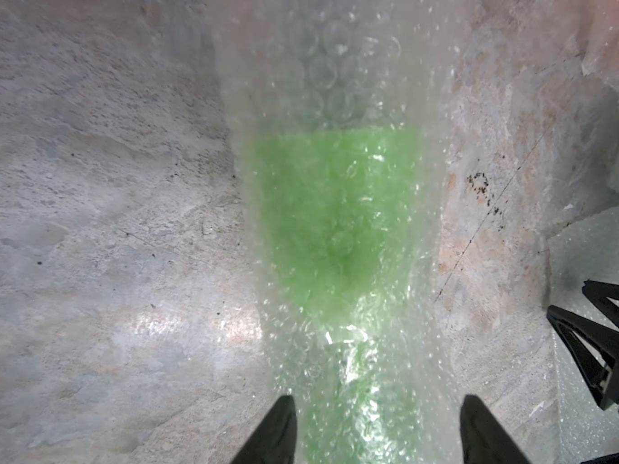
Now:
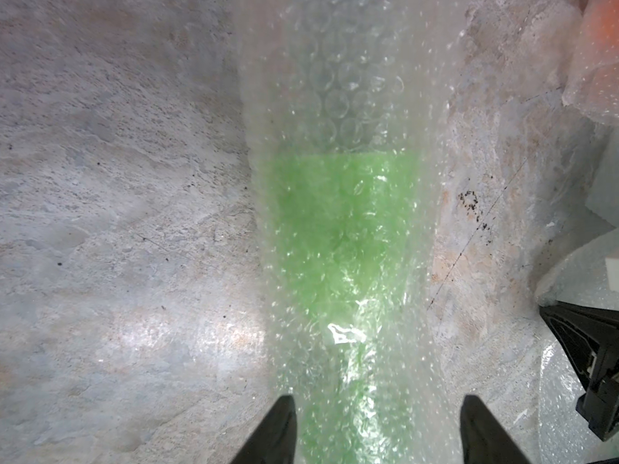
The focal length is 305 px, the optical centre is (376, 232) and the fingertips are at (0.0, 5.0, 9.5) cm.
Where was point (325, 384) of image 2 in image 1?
[325, 385]
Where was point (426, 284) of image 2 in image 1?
[432, 275]
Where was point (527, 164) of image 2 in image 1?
[543, 141]
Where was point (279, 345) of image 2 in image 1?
[274, 345]
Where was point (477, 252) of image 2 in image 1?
[488, 239]
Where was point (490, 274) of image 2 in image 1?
[502, 262]
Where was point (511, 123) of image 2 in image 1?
[525, 96]
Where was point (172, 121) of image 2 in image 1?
[150, 105]
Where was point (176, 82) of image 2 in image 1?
[150, 62]
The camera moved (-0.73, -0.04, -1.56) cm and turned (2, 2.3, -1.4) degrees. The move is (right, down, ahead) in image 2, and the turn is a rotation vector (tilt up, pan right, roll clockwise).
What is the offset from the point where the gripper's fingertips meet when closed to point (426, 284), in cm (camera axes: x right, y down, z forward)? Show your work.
In image 1: (432, 275)
Lens distortion: small
Corrected for the turn = (432, 275) rotated by (-2, -2.3, 1.4) degrees = (419, 287)
Shift in x = 419 - 426 = -7 px, too small to triangulate
Depth ~ 25.2 cm
Right of the camera ~ 4.1 cm
Down from the camera ~ 4.0 cm
From the fingertips = (right, down, depth) - fingertips = (4.1, 4.0, 25.2) - (0.0, 5.0, 9.5) = (4.1, -1.0, 15.7) cm
If I closed now, would that point be between the fingertips? no
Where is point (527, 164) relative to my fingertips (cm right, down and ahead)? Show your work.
In image 1: (543, 141)
Lens distortion: small
Corrected for the turn = (543, 141) rotated by (-2, -2.3, 1.4) degrees = (528, 158)
Shift in y = 158 - 164 = -6 px, too small to triangulate
Depth ~ 27.3 cm
Right of the camera ~ 13.6 cm
Down from the camera ~ -5.8 cm
From the fingertips = (right, down, depth) - fingertips = (13.6, -5.8, 27.3) - (0.0, 5.0, 9.5) = (13.6, -10.8, 17.8) cm
If I closed now, would that point be between the fingertips? no
